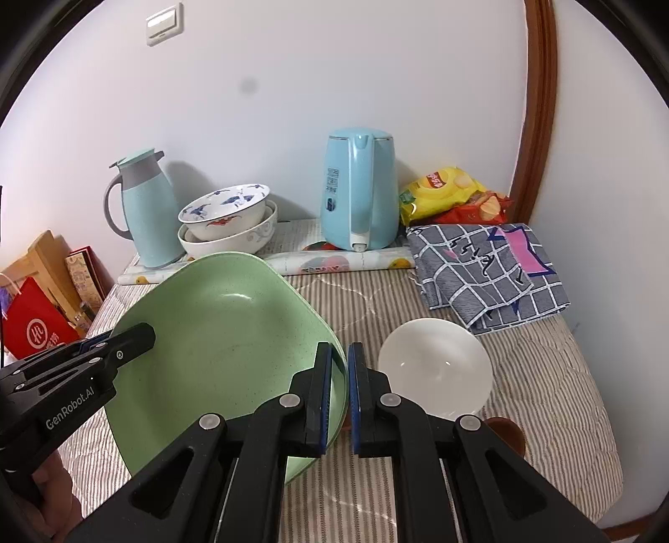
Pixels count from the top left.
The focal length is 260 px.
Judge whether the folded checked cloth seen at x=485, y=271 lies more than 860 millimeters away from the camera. No.
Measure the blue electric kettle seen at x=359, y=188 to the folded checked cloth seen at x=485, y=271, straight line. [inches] 9.1 inches.
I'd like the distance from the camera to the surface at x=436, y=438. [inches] 2.4 inches.
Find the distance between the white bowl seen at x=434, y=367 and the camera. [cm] 28.8 centimeters.
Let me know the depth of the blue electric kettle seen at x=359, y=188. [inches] 12.9 inches.
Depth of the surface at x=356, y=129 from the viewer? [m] 0.385 meters.
